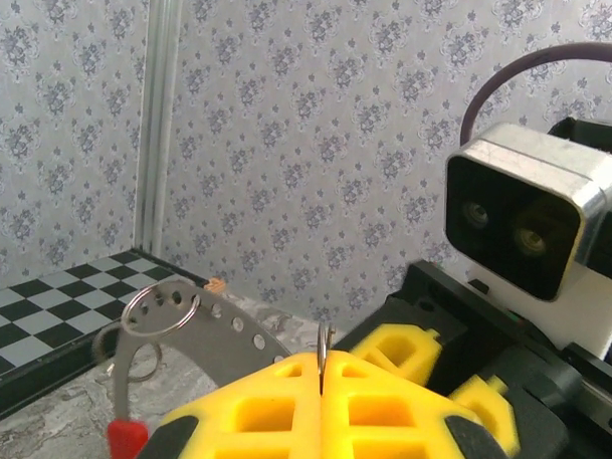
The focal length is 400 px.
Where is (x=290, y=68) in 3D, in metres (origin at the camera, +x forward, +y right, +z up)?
(0.695, -0.026, 0.284)

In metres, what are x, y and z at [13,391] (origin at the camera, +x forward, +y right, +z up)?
(0.412, -0.304, -0.168)

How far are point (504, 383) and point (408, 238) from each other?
58.8cm

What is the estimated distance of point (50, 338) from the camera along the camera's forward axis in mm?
474

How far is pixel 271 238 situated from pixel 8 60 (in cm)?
48.6

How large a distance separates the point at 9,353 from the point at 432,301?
0.49 meters

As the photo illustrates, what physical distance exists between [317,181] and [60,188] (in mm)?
436

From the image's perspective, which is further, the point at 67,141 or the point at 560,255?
the point at 67,141

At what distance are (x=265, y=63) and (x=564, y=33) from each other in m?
0.47

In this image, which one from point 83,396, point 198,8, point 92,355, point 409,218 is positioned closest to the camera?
point 83,396

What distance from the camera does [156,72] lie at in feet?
2.50

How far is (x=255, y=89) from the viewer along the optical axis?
72.6 cm

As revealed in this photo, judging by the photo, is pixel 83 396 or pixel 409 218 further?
pixel 409 218

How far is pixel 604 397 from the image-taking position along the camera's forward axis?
121 millimetres

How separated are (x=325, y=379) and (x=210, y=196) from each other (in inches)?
30.30

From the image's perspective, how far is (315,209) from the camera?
2.428ft

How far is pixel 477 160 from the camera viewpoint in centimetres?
11.1

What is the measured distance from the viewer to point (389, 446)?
0.190 feet

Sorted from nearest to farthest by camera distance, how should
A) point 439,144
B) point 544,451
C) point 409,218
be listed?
point 544,451, point 439,144, point 409,218

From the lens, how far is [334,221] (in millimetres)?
732

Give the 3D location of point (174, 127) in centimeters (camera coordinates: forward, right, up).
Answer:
(80.4, -26.7, 20.8)

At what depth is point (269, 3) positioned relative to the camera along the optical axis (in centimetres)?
68.1

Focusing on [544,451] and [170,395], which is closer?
[544,451]
